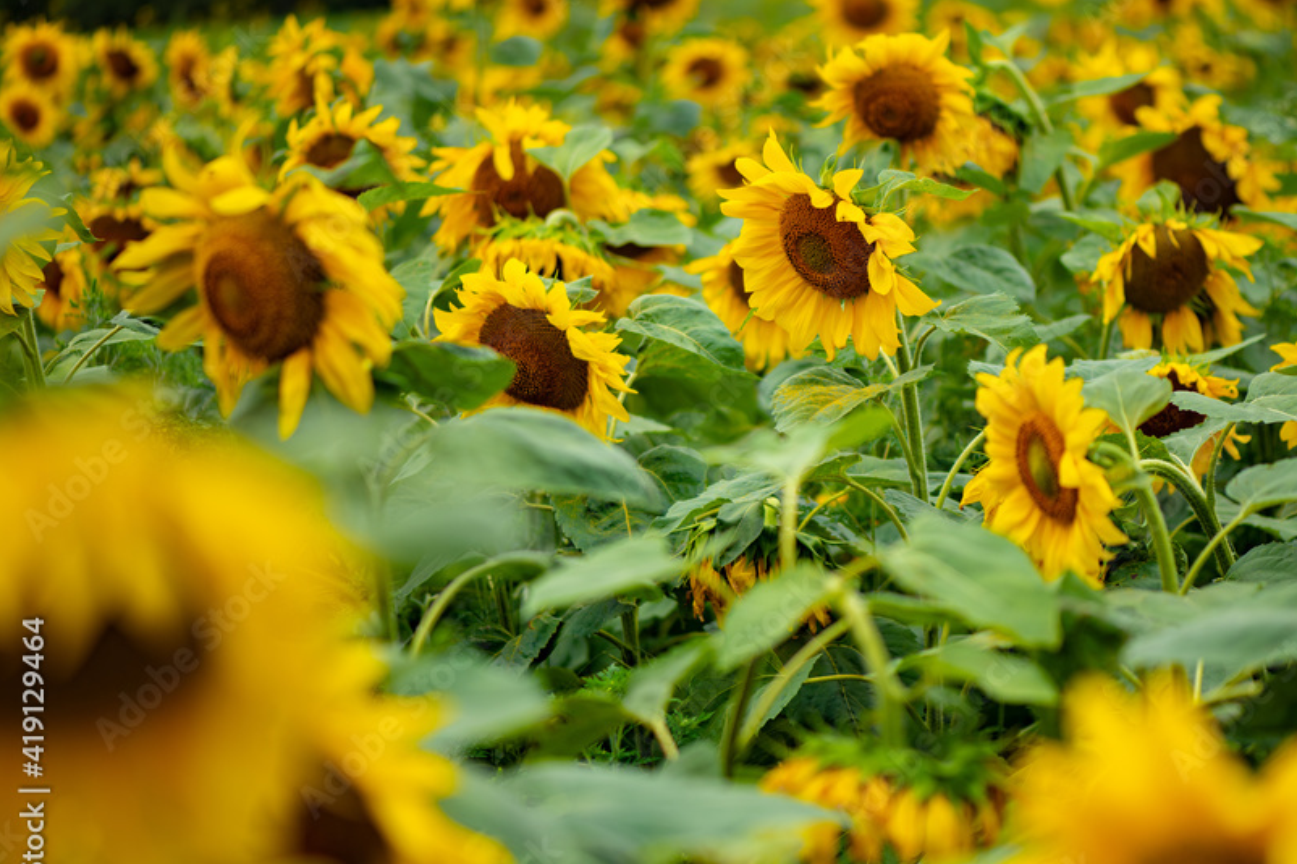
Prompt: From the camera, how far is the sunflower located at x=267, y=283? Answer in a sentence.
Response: Looking through the camera, the sunflower located at x=267, y=283 is about 42.9 in away.

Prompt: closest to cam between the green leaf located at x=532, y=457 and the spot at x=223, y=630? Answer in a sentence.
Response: Comparing how far the green leaf located at x=532, y=457 and the spot at x=223, y=630 are from the camera, the nearer is the spot at x=223, y=630.

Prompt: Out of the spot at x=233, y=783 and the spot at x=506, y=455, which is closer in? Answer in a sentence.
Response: Of the spot at x=233, y=783 and the spot at x=506, y=455, nearest the camera position is the spot at x=233, y=783.

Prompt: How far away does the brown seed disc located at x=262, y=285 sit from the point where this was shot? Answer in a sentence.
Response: In this image, the depth of the brown seed disc located at x=262, y=285 is roughly 42.9 in.

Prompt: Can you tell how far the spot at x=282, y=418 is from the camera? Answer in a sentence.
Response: The image puts the spot at x=282, y=418 at a depth of 43.2 in.

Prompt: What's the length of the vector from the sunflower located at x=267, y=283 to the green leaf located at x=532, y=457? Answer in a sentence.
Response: A string stretched from the sunflower located at x=267, y=283 to the green leaf located at x=532, y=457 would measure 7.8 in.

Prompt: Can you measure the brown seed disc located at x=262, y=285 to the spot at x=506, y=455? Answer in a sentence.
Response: Taking depth into account, the brown seed disc located at x=262, y=285 and the spot at x=506, y=455 are 7.3 in apart.

